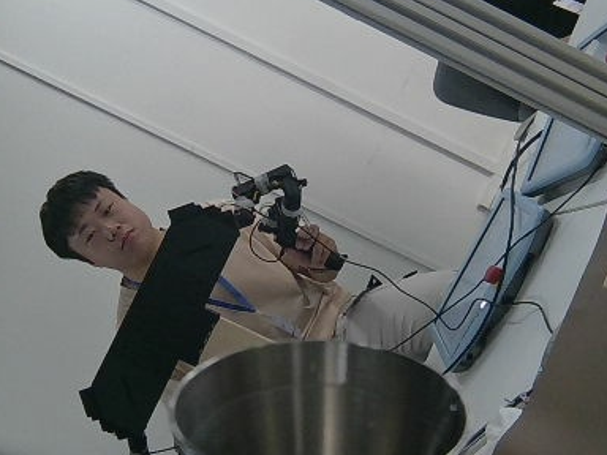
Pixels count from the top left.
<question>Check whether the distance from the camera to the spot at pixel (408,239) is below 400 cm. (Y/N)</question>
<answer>Y</answer>
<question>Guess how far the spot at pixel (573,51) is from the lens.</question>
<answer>72.8 cm</answer>
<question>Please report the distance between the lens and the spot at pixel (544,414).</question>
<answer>67.7 cm</answer>
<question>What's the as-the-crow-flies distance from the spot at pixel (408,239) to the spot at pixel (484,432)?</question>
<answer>179.4 cm</answer>
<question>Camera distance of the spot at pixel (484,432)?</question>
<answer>95.7 cm</answer>
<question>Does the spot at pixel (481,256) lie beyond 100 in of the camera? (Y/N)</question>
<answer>N</answer>
